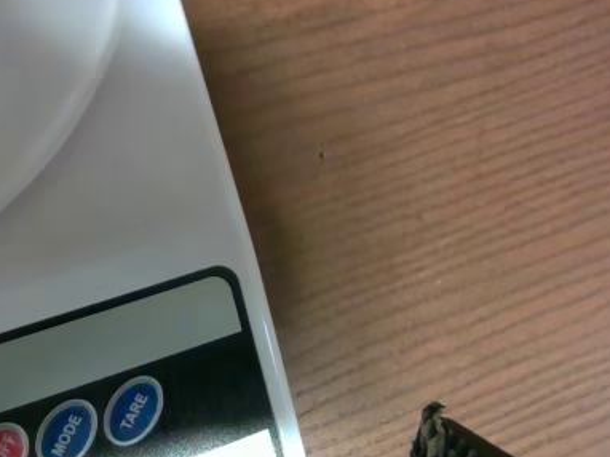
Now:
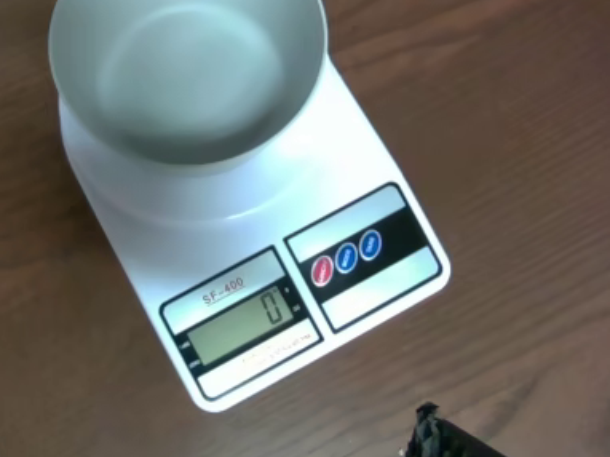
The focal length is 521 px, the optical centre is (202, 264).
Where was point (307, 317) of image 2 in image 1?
out of view
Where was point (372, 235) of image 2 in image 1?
[144, 390]
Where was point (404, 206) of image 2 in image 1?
[237, 330]
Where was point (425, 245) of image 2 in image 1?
[263, 423]
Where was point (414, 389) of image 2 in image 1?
out of view
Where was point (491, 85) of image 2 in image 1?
[480, 83]
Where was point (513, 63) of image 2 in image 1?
[530, 49]
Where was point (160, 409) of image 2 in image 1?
out of view
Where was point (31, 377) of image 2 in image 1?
out of view
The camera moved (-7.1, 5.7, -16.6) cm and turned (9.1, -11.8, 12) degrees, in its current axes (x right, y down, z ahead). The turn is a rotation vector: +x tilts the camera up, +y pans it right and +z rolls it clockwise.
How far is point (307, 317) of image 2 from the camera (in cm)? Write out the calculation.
Same point in image 1: out of view, so can't triangulate
Estimated depth ≈ 26.4 cm
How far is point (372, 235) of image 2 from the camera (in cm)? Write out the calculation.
Same point in image 1: (144, 390)
Lens distortion: small
With the camera's turn undone = (144, 390) rotated by (-9.1, 11.8, -12) degrees = (289, 481)
Parallax in y = 481 − 235 = 246 px
Pixels from centre = 481 − 264 = 217 px
Depth = (focal length × move down − pixels from centre × move ahead) / parallax = (521 × 5.7 − 217 × (-16.6)) / 246 = (2969.7 − (-3602.2)) / 246 = 6571.9 / 246 = 26.7 cm
